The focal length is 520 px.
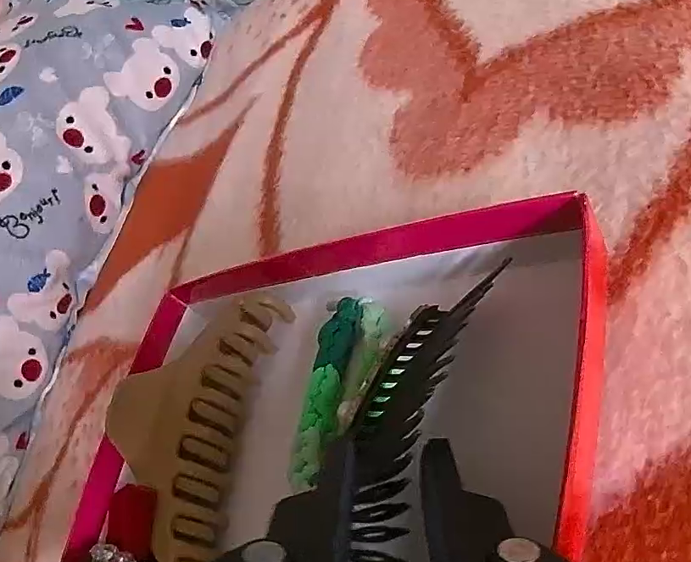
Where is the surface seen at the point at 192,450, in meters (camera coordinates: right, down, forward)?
(-0.056, 0.061, 0.178)

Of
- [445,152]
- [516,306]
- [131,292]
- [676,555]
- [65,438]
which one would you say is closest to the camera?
[676,555]

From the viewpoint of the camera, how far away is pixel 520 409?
0.130 meters

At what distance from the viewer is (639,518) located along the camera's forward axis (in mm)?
100

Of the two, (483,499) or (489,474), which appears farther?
(489,474)

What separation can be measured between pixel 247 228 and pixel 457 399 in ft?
0.612

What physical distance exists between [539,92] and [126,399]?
0.212m

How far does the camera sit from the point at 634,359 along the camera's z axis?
12.3cm

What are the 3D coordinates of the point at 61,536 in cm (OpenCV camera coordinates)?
(-17.3, 14.7, 25.1)

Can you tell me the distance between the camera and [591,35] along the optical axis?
186mm

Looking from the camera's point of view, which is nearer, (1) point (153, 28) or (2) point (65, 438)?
(2) point (65, 438)

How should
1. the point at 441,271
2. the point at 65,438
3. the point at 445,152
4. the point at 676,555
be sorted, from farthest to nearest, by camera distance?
the point at 65,438, the point at 445,152, the point at 441,271, the point at 676,555

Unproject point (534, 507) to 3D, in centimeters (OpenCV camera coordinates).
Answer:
(4.5, 5.4, 11.2)

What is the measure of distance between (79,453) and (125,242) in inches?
7.79

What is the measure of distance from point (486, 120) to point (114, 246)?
35.5 centimetres

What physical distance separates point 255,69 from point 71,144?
169mm

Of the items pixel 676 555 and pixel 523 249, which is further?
pixel 523 249

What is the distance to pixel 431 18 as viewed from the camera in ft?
0.855

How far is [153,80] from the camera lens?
0.436m

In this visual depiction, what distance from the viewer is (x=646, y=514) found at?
99 mm

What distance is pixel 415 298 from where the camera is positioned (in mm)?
178

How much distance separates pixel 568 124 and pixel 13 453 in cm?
44.9

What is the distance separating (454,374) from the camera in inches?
5.92
